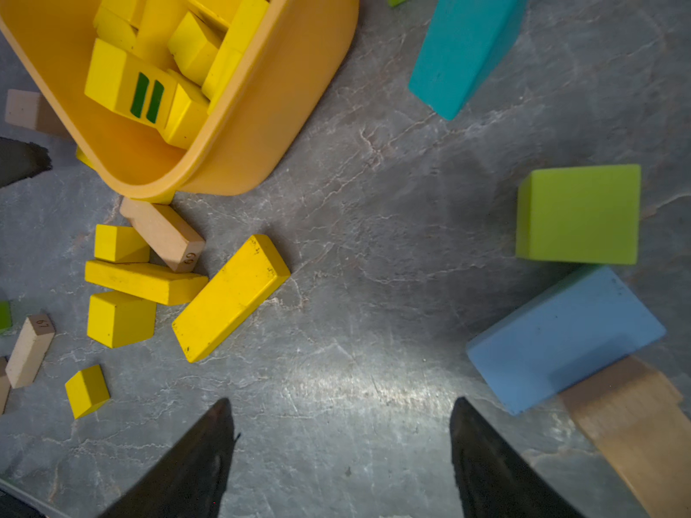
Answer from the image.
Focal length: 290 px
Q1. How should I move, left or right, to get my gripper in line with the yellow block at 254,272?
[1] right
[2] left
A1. [2] left

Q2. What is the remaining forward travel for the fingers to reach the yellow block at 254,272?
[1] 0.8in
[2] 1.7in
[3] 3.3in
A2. [3] 3.3in

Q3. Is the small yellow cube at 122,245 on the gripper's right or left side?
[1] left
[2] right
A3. [1] left

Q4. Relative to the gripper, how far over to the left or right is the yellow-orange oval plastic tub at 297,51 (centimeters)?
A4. Left by 1.9cm

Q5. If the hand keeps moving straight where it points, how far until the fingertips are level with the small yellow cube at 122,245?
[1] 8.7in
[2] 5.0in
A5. [2] 5.0in

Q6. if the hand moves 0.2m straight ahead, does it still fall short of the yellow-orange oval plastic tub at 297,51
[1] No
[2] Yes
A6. [1] No

